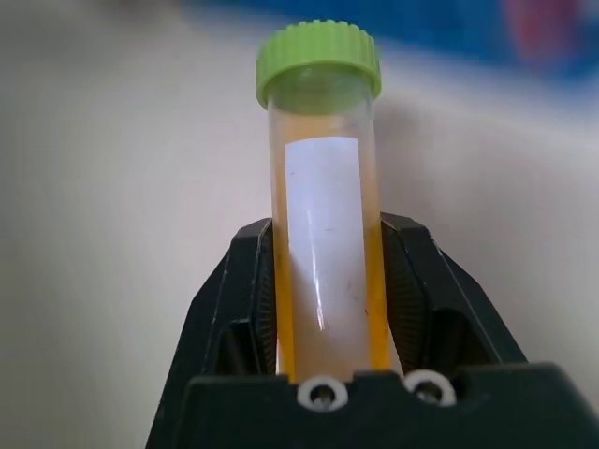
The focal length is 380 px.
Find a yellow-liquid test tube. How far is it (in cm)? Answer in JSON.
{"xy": [316, 67], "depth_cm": 9.0}
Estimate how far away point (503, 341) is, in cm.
6.1
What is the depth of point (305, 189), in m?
0.089
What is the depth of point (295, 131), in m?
0.092
